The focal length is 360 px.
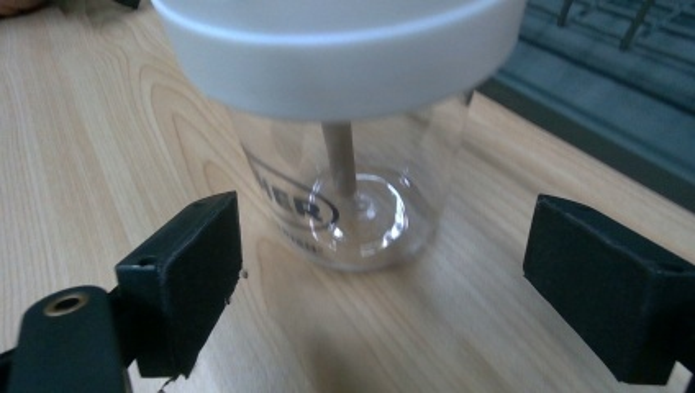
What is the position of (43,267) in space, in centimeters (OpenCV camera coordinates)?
(-13.2, 3.1, 15.4)

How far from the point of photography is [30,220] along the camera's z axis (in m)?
0.171

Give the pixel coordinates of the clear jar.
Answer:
(353, 180)

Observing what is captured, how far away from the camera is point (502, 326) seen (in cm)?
12.6

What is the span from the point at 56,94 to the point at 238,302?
0.210 meters

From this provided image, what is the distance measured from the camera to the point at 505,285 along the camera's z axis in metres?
0.135

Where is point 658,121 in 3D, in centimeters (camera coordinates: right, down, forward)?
(13.7, -3.3, 15.6)

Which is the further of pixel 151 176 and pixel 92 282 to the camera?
pixel 151 176

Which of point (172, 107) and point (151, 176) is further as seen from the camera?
point (172, 107)

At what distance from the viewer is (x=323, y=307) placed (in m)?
0.134

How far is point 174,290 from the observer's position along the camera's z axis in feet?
0.209

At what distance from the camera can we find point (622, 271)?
0.066 meters

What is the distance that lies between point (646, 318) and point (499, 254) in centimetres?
8.1

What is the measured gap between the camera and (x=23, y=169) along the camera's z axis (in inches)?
7.59

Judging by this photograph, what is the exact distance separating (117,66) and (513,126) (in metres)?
0.265

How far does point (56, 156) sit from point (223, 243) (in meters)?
0.180

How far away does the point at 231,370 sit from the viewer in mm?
123

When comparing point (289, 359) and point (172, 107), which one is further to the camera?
point (172, 107)
